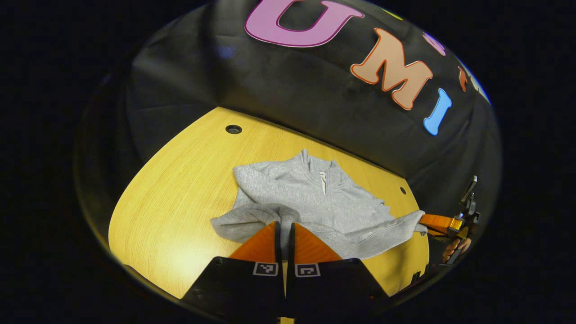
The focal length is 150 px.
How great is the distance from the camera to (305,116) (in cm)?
43.4

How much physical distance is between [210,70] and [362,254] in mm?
649

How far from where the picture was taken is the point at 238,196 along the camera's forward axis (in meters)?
0.253

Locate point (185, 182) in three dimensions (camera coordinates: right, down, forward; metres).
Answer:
(-0.213, 0.042, 0.243)

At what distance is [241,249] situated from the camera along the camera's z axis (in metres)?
0.085

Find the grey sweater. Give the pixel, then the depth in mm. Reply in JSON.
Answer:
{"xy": [315, 198], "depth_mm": 317}

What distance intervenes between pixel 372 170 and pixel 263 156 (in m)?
0.473

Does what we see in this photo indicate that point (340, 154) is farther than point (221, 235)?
Yes

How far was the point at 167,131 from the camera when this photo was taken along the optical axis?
1.228 feet

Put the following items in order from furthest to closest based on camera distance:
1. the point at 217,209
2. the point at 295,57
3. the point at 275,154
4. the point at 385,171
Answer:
1. the point at 385,171
2. the point at 275,154
3. the point at 295,57
4. the point at 217,209

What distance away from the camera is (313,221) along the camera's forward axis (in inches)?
10.45

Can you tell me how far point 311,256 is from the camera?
8.0 centimetres

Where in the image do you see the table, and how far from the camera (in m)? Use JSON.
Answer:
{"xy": [180, 189], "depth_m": 0.227}

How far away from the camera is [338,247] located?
0.696 feet

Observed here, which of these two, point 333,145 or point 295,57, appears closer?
point 295,57

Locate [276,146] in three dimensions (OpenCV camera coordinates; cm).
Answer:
(-3.4, -6.4, 44.8)

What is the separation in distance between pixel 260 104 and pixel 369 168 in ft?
1.715

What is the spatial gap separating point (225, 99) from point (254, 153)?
0.768ft

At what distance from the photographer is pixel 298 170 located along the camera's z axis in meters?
0.354
